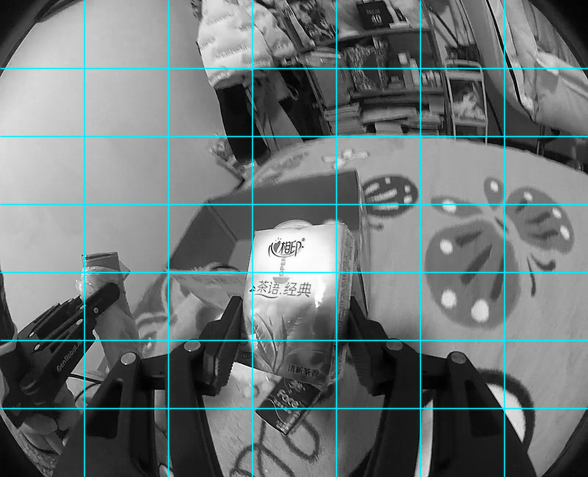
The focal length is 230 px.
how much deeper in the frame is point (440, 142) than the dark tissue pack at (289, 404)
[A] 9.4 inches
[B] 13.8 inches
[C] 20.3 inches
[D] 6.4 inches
A
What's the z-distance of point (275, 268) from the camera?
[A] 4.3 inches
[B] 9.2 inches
A
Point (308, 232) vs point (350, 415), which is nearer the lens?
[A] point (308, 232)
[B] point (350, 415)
A
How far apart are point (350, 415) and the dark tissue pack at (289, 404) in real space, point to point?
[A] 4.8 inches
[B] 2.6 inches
B
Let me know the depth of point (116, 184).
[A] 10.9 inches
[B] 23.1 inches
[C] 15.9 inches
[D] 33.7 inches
D
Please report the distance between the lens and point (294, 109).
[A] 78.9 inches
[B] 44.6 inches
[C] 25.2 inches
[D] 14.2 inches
B
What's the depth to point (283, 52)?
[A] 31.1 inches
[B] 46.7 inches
A
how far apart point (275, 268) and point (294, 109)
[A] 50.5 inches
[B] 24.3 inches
A
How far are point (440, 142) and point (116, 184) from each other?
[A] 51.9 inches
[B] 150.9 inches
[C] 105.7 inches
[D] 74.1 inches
A
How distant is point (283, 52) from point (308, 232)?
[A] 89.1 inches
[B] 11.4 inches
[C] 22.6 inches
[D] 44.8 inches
D
